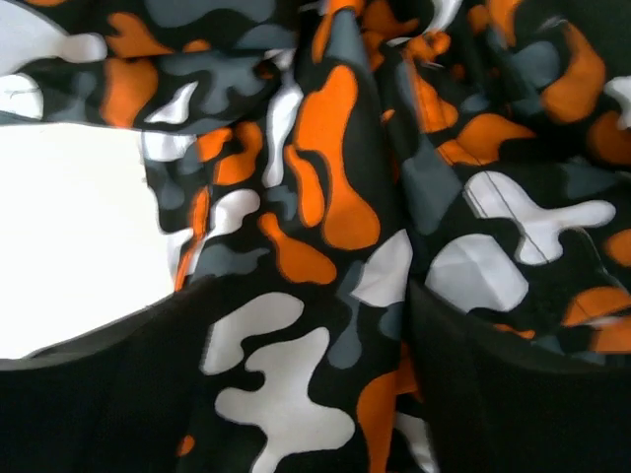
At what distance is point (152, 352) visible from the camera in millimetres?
93

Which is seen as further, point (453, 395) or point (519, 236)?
point (519, 236)

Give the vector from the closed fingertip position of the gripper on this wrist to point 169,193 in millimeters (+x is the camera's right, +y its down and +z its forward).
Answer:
(-68, -38, 35)

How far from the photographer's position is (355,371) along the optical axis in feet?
0.41

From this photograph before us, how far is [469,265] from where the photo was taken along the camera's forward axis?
0.13m

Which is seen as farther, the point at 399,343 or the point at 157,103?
the point at 157,103

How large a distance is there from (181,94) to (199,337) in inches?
4.01

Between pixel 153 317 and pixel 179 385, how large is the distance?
2.6cm

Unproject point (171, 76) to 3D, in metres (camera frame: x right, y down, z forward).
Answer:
(-0.065, -0.067, 0.163)

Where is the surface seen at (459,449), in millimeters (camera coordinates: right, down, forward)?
(30, 48, 85)

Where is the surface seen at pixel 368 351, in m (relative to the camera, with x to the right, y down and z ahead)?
(0.015, 0.039, 0.128)

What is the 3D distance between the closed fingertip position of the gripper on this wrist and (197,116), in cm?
8.3

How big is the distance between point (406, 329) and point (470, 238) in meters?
0.04

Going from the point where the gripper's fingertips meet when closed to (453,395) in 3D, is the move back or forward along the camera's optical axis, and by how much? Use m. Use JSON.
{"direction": "back", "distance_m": 0.059}

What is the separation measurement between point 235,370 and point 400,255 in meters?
0.07

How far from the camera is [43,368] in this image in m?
0.06

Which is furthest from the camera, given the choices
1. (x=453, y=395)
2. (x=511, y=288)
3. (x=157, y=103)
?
(x=157, y=103)

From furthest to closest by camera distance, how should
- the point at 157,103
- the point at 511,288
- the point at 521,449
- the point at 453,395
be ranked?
the point at 157,103 → the point at 511,288 → the point at 453,395 → the point at 521,449

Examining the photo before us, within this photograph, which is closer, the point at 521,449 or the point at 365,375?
the point at 521,449

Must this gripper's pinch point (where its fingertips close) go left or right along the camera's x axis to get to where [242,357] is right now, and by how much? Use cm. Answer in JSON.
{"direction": "left", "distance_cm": 2.2}

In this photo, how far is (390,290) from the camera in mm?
134

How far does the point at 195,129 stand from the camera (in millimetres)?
167

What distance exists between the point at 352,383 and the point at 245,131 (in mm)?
112

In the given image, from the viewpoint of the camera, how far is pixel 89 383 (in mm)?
68

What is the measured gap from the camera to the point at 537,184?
129 millimetres

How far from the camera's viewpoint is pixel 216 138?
0.555 feet

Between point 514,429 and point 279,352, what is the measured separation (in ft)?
0.28
